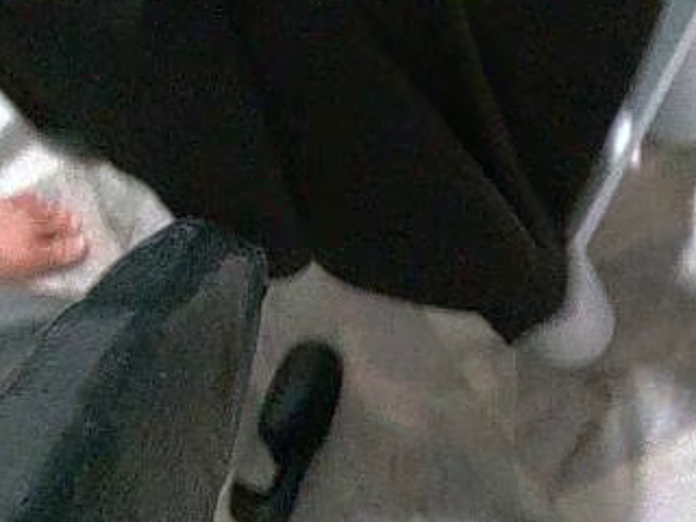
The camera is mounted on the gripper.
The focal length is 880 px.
In this image, the depth of the spot at (477,449) is roughly 29.7 inches.
In this photo, of the spot at (383,401) and the spot at (116,475), the one closer to the camera is the spot at (116,475).
The range from the camera to the spot at (109,220) is 36.4 inches.
The depth of the spot at (510,473) is 29.1 inches.
The Euclidean distance from the spot at (383,401) to the spot at (109,220) measures 13.5 inches.
The spot at (375,351) sits 31.7 inches from the camera.
The spot at (477,449) lies at a distance from the spot at (268,396) of about 7.4 inches.
The spot at (116,475) lies at a distance from the spot at (510,473) of about 27.9 inches.
